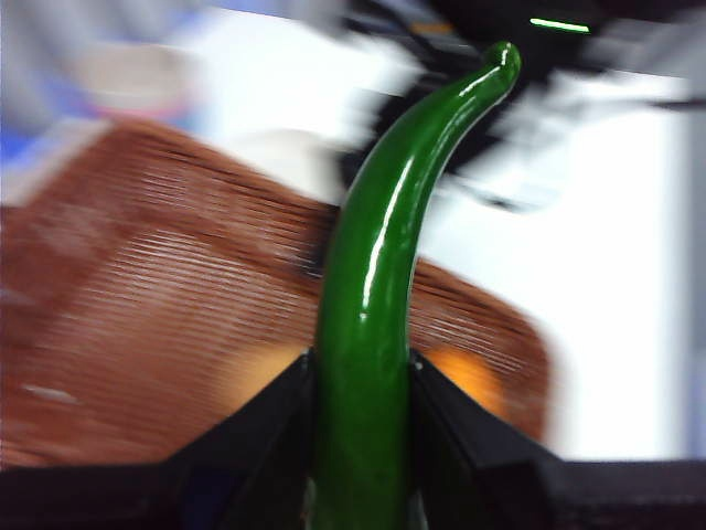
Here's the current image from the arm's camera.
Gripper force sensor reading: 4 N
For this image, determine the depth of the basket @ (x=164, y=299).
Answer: 37.9 centimetres
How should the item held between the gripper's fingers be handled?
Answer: Grip it gently but securely.
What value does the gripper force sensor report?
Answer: 4 N
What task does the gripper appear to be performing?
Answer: The gripper appears to be picking up or moving an object above a container.
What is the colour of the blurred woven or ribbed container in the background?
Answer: The container is reddish-brown.
